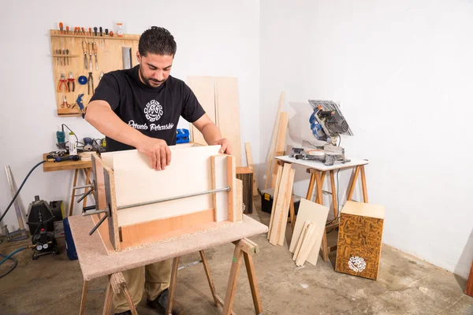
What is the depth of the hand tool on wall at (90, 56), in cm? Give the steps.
Opposite edges: (90, 42), (91, 71)
True size ≈ 30.9 cm
Size in the image = √((91 − 90)² + (71 − 42)²) = 29 px
Focal length ≈ 310 px
Distance = focal length × true size / size in the image = 310 × 30.9 / 29 = 330.3 cm
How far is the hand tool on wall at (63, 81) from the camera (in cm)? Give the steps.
Opposite edges: (61, 73), (61, 91)
True size ≈ 19.3 cm
Size in the image = 91 − 73 = 18 px
Distance = focal length × true size / size in the image = 310 × 19.3 / 18 = 332.4 cm
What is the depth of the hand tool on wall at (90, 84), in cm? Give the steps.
Opposite edges: (91, 71), (90, 94)
True size ≈ 24.8 cm
Size in the image = √((91 − 90)² + (94 − 71)²) = 23 px
Distance = focal length × true size / size in the image = 310 × 24.8 / 23 = 334.3 cm
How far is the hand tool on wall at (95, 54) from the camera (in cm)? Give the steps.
Opposite edges: (94, 42), (96, 70)
True size ≈ 29.5 cm
Size in the image = √((96 − 94)² + (70 − 42)²) = 28 px
Distance = focal length × true size / size in the image = 310 × 29.5 / 28 = 326.6 cm
